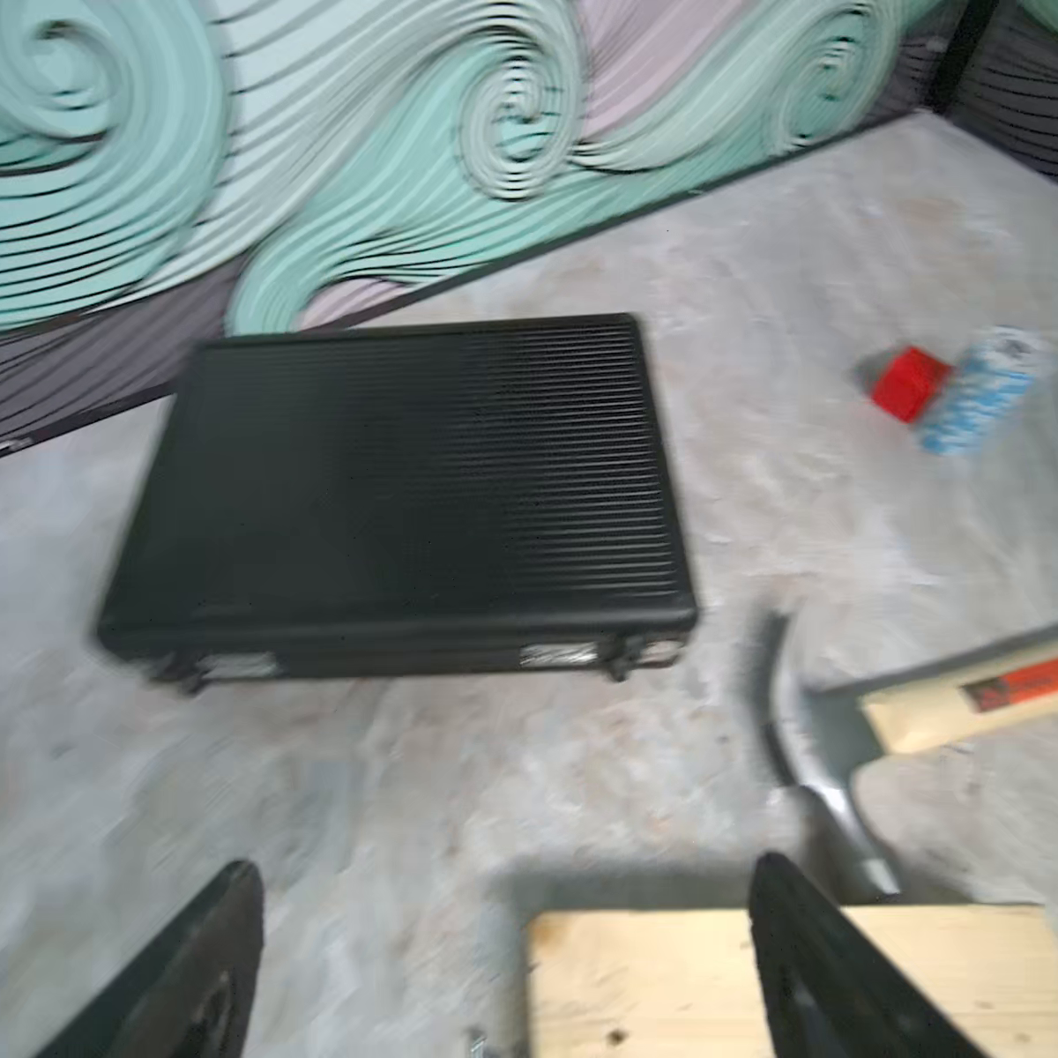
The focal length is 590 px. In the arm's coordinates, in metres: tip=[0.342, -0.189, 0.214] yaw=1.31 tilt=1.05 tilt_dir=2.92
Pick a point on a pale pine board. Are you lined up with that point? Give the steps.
Pale pine board: at (648, 975)
Where the gripper would land, going straight down: (535, 923)
Error right in the picture: about 0.044 m
Error up in the picture: about -0.016 m
Picture right, in the arm's axes = (cos(yaw), sin(yaw)) = (cos(1.31), sin(1.31)) = (0.258, 0.966)
Picture up, in the arm's axes = (-sin(yaw), cos(yaw)) = (-0.966, 0.258)
Move = error right * picture right + error up * picture up = 0.044 * (0.258, 0.966) + (-0.016) * (-0.966, 0.258) = (0.027, 0.038) m
Target = tip + move = (0.342, -0.189) + (0.027, 0.038) = (0.369, -0.151) m
Distance to move = sqrt(0.027^2 + 0.038^2) = 0.047 m
Lined up (within 0.02 m)? 0.047 >= 0.02, so no
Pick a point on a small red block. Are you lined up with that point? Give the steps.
Small red block: at (912, 380)
Where the gripper would land, going straight down: (535, 923)
Error right in the picture: about 0.259 m
Error up in the picture: about 0.289 m
Picture right, in the arm's axes = (cos(yaw), sin(yaw)) = (cos(1.31), sin(1.31)) = (0.258, 0.966)
Picture up, in the arm's axes = (-sin(yaw), cos(yaw)) = (-0.966, 0.258)
Move = error right * picture right + error up * picture up = 0.259 * (0.258, 0.966) + 0.289 * (-0.966, 0.258) = (-0.212, 0.325) m
Target = tip + move = (0.342, -0.189) + (-0.212, 0.325) = (0.130, 0.136) m
Distance to move = sqrt((-0.212)^2 + 0.325^2) = 0.388 m
Lined up (within 0.02 m)? 0.388 >= 0.02, so no
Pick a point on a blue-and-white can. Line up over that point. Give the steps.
Blue-and-white can: at (1006, 361)
Where the gripper would land, going straight down: (535, 923)
Error right in the picture: about 0.282 m
Error up in the picture: about 0.259 m
Picture right, in the arm's axes = (cos(yaw), sin(yaw)) = (cos(1.31), sin(1.31)) = (0.258, 0.966)
Picture up, in the arm's axes = (-sin(yaw), cos(yaw)) = (-0.966, 0.258)
Move = error right * picture right + error up * picture up = 0.282 * (0.258, 0.966) + 0.259 * (-0.966, 0.258) = (-0.177, 0.339) m
Target = tip + move = (0.342, -0.189) + (-0.177, 0.339) = (0.165, 0.150) m
Distance to move = sqrt((-0.177)^2 + 0.339^2) = 0.382 m
Lined up before the move (within 0.02 m)? 0.382 >= 0.02, so no
